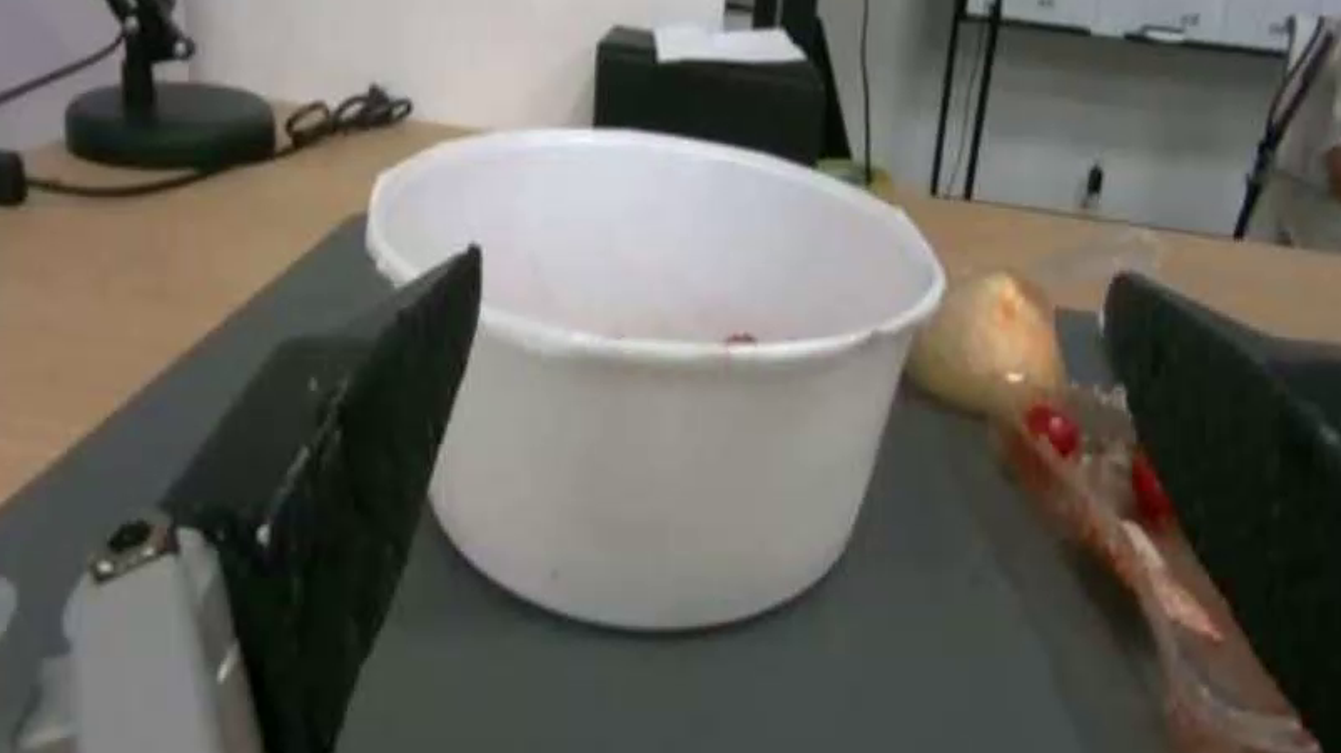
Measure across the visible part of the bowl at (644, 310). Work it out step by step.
Real size: about 21.1 cm
Endpoints: (587, 621), (677, 137)
Size in pixels = sqrt((677 - 587)^2 + (621 - 137)^2) = 492 px
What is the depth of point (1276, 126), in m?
1.944
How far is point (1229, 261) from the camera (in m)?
0.753
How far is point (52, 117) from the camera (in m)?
0.757
